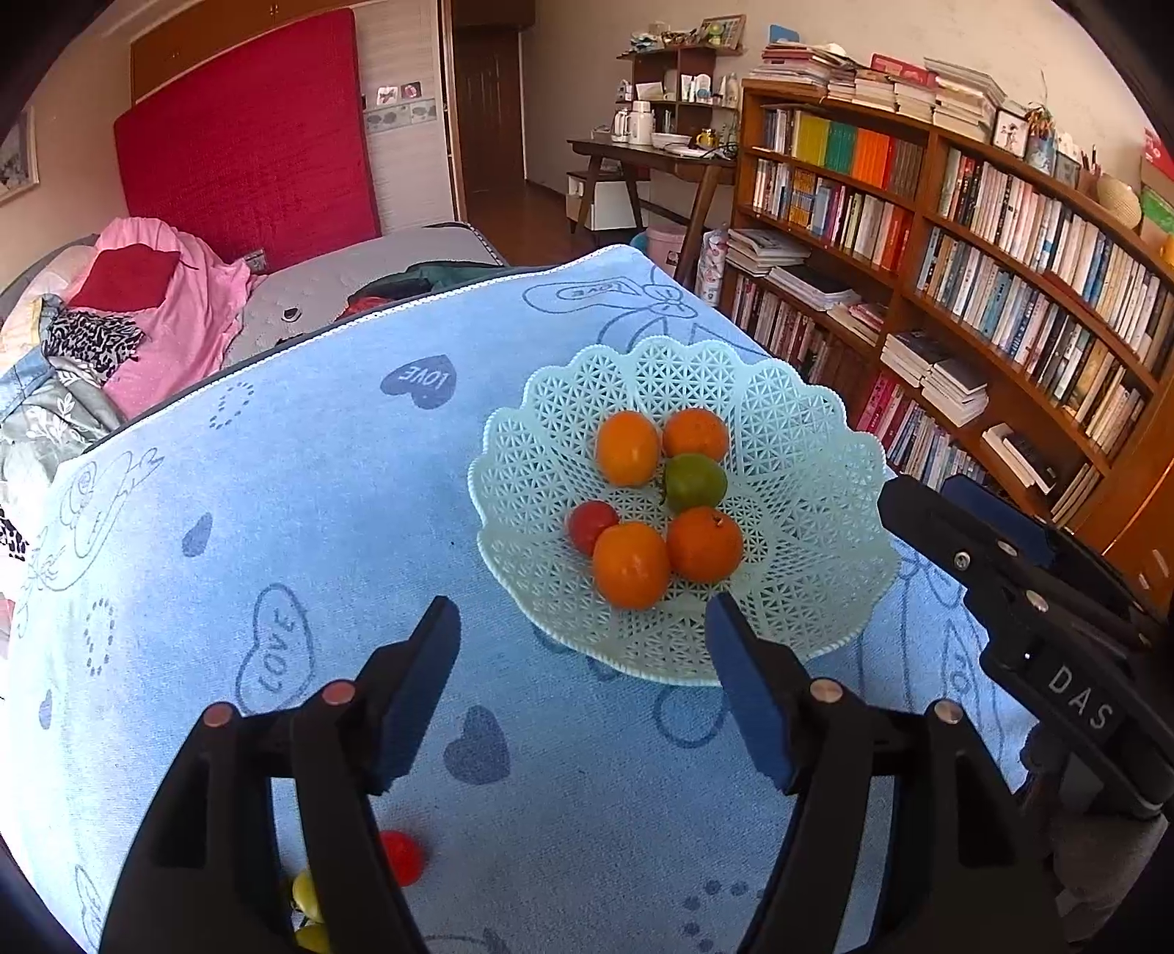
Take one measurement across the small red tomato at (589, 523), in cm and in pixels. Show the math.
Physical size ~ 2.7 cm
Edge pixels: (572, 544), (606, 503)
Size in pixels = sqrt((606 - 572)**2 + (544 - 503)**2) = 53 px
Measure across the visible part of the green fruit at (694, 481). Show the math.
Physical size ~ 3.4 cm
Edge pixels: (664, 488), (726, 475)
Size in pixels = sqrt((726 - 664)**2 + (488 - 475)**2) = 63 px
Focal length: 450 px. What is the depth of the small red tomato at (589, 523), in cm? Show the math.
Distance = focal length * physical size / size in pixels = 450 * 2.7 / 53 = 22.9 cm
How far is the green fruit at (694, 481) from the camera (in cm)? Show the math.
Distance = focal length * physical size / size in pixels = 450 * 3.4 / 63 = 24.3 cm
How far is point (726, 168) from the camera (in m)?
1.367
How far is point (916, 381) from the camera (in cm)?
102.9
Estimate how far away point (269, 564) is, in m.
0.229
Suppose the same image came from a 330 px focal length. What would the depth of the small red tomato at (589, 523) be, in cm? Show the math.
Distance = focal length * physical size / size in pixels = 330 * 2.7 / 53 = 16.8 cm
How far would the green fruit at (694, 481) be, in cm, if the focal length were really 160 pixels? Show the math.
Distance = focal length * physical size / size in pixels = 160 * 3.4 / 63 = 8.6 cm
